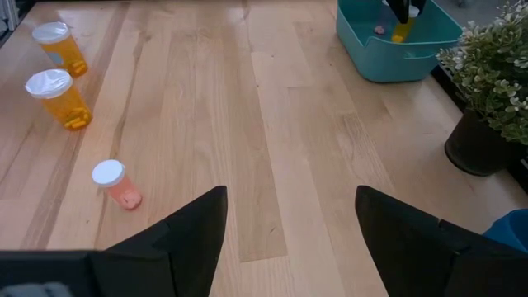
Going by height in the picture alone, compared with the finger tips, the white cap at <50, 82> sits higher.
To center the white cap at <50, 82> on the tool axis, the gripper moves 25.9 cm left and 2.0 cm up.
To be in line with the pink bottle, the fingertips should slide 15.3 cm left.
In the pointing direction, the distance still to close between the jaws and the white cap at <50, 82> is 21.6 cm.
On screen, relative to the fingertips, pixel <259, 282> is lower.
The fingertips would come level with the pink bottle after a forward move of 12.1 cm.
